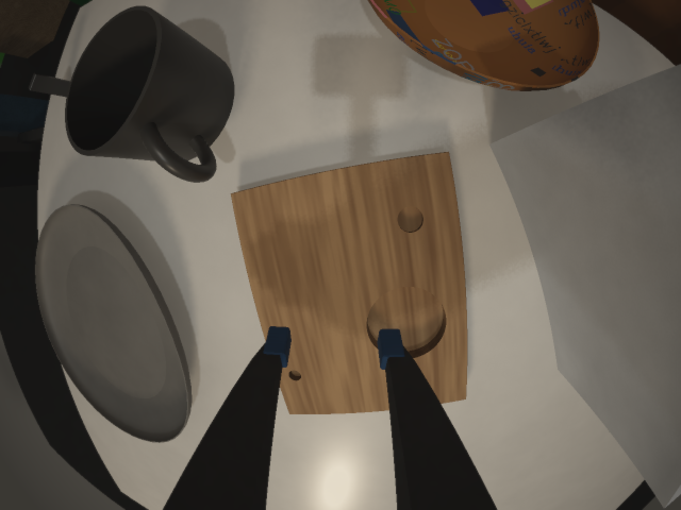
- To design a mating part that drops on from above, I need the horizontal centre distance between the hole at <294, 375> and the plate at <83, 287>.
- 8.6 inches
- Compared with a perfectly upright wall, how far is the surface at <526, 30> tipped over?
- 63 degrees
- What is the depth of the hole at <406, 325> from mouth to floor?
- 0.4 inches
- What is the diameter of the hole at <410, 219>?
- 0.6 inches
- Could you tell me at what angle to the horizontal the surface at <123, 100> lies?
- 90 degrees
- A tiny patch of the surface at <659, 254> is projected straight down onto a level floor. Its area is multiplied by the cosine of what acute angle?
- 90 degrees
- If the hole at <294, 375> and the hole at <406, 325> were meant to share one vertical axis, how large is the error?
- 3.4 inches
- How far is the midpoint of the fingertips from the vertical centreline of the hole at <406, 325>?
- 1.6 inches
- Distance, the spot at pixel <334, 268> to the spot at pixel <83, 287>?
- 11.1 inches
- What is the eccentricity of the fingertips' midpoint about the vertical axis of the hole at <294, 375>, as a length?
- 2.8 inches
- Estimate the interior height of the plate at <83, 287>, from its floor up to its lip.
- 1.0 inches
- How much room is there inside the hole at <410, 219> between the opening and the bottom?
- 0.2 inches
